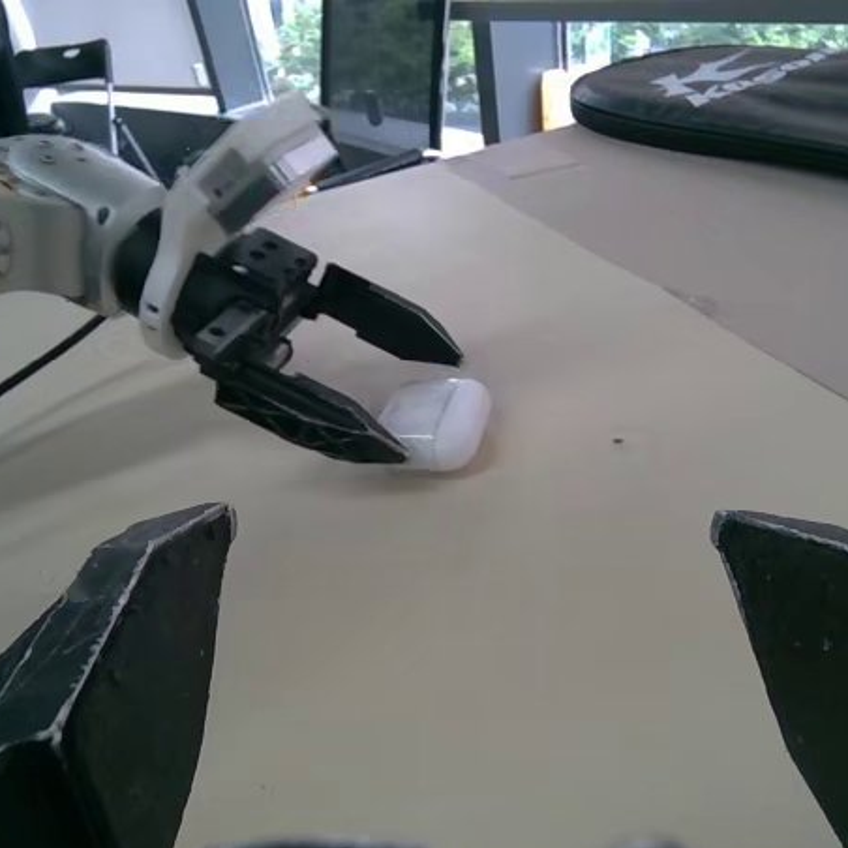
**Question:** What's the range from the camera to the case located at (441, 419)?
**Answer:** 286 millimetres

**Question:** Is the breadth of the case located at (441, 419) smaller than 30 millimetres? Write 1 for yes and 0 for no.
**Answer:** 0

